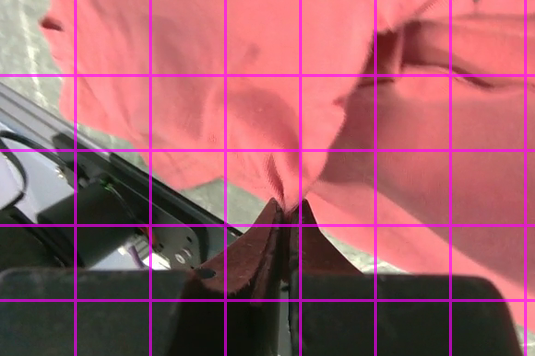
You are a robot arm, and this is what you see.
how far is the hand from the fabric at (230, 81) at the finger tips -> 64 mm
